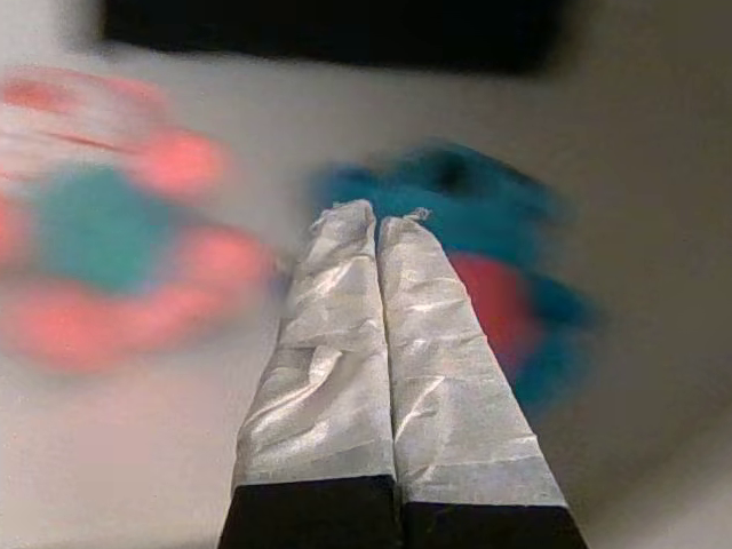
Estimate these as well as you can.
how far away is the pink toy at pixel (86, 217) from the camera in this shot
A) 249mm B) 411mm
B

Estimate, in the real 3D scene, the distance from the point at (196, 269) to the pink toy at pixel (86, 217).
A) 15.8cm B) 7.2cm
B

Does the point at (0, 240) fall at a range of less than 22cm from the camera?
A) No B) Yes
A

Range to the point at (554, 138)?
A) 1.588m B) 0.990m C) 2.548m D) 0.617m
D

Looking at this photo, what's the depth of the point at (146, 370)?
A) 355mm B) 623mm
A

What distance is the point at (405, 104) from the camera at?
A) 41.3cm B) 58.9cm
B

